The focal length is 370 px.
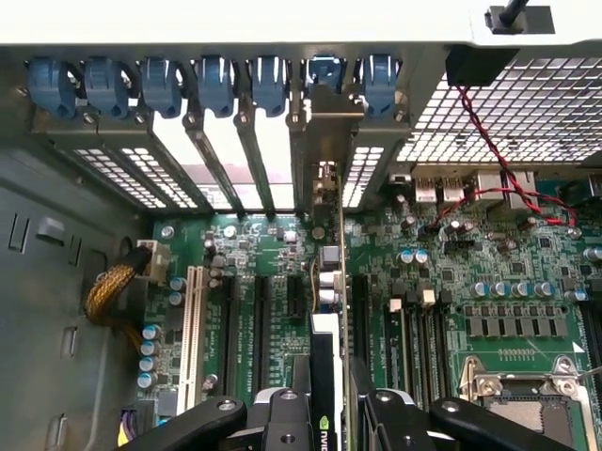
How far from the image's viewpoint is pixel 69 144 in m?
0.153

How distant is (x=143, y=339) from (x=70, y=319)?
0.059 metres

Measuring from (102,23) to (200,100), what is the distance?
38 mm

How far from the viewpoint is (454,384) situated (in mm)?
220

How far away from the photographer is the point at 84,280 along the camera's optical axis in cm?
18.3

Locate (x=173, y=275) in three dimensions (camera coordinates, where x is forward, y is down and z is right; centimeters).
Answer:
(23.8, 3.0, -8.2)

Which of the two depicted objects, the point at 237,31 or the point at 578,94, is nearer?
the point at 237,31

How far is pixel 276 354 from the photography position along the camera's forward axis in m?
0.227

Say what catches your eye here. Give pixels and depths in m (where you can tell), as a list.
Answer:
- card [325,277]
- blue retaining clips [324,74]: 0.132 m

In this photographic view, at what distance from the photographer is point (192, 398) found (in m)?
0.211

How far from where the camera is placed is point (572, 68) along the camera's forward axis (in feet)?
0.457

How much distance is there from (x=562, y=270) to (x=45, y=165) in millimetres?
294

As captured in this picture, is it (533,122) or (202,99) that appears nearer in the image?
(202,99)

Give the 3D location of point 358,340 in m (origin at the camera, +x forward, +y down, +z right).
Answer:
(0.227, 0.068, 0.036)

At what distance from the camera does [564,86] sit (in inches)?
5.91

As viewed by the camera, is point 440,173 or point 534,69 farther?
point 440,173

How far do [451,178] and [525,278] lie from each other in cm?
8.1

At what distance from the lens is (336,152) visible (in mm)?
165
